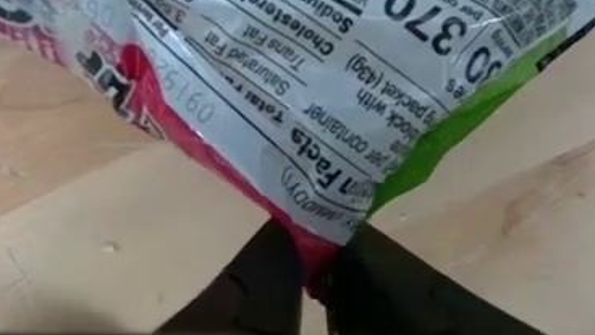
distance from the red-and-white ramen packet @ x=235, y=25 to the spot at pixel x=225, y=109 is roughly 1.3 centimeters
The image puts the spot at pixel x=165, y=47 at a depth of 7.7 centimeters.
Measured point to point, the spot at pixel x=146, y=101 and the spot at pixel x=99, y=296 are 6.8 centimeters apart.
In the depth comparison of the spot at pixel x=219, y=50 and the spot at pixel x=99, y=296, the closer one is the spot at pixel x=219, y=50.
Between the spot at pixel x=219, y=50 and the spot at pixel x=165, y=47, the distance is 0.8 centimeters.
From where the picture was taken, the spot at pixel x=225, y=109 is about 7.9 centimeters away.
